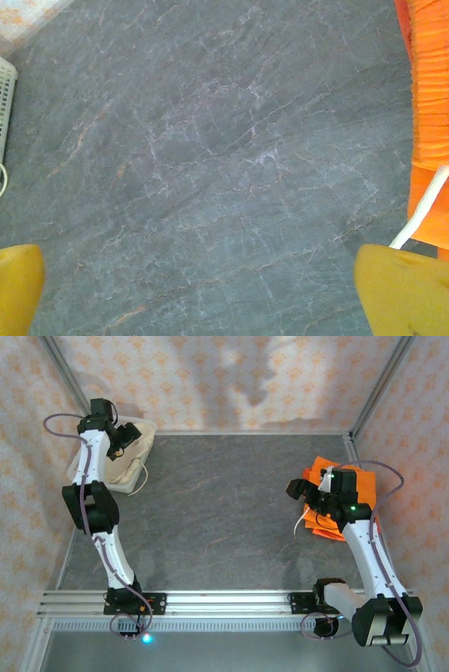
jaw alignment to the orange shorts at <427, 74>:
Right 12.0 cm, up 3.4 cm.
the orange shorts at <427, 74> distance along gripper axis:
9.3 cm.
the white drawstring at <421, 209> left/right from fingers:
Right 12.7 cm.
